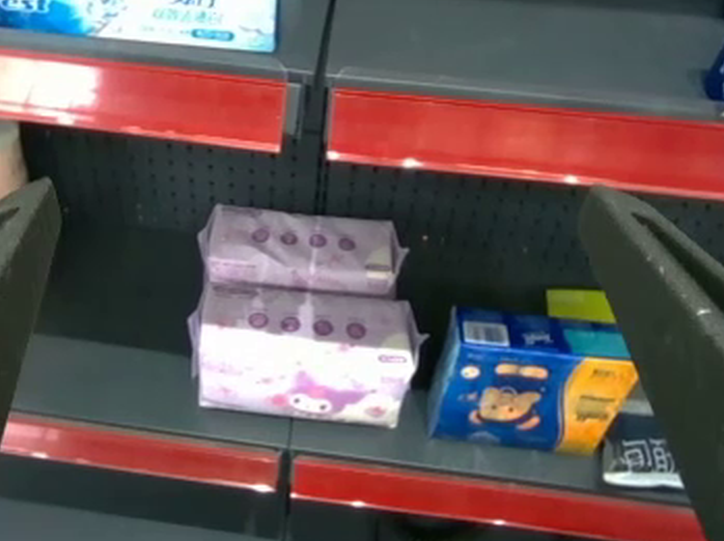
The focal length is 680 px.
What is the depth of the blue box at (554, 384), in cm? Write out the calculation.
True span ≈ 16.7 cm
Edges: (437, 370), (629, 393)
Apparent span = √((629 - 437)² + (393 - 370)²) = 193 px
Depth = focal length · true span / apparent span = 680 · 16.7 / 193 = 58.8 cm
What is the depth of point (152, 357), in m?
0.71
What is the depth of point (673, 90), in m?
0.37
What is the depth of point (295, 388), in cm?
63.3
